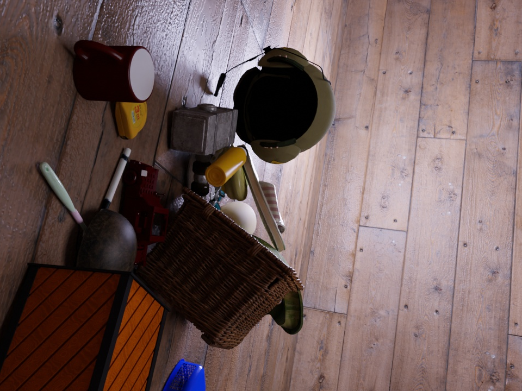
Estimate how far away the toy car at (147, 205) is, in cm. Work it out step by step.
Opposite edges: (131, 159), (139, 264)
Actual size ≈ 17.0 cm
Size in pixels = sqrt((139 - 131)^2 + (264 - 159)^2) = 105 px
Focal length ≈ 500 px
Distance from the camera = focal length * actual size / size in pixels = 500 * 17.0 / 105 = 81.0 cm
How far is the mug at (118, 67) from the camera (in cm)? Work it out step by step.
Opposite edges: (72, 71), (154, 71)
Actual size ≈ 10.8 cm
Size in pixels = 154 - 72 = 82 px
Distance from the camera = focal length * actual size / size in pixels = 500 * 10.8 / 82 = 65.9 cm
